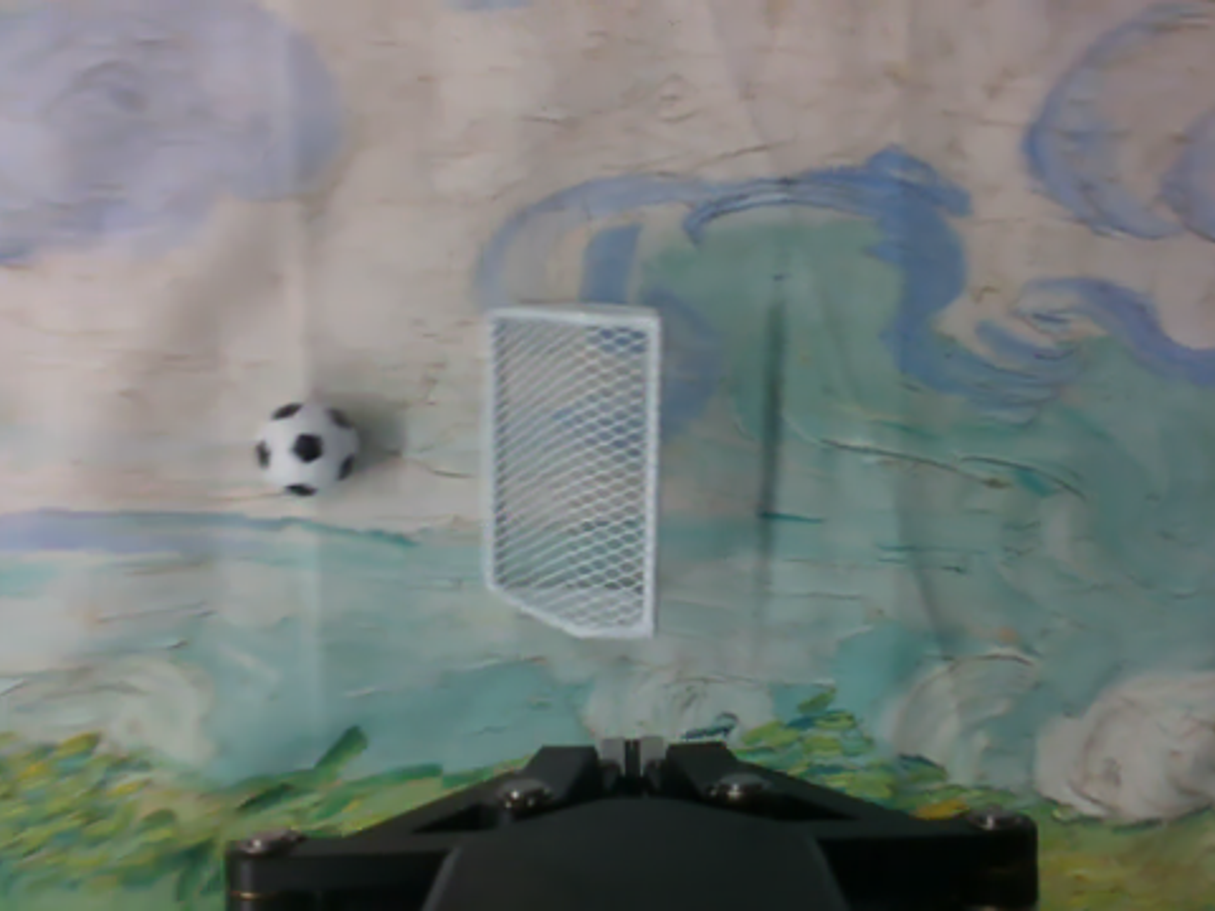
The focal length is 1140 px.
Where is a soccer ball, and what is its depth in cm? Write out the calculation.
Pixel: (310, 439)
Edges: (256, 449), (358, 449)
Size in pixels = 358 - 256 = 102 px
Real size ≈ 3.4 cm
Depth = focal length * real size / size in pixels = 1140 * 3.4 / 102 = 38.0 cm
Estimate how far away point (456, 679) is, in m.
0.445
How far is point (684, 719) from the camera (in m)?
0.455
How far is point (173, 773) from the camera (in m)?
0.440
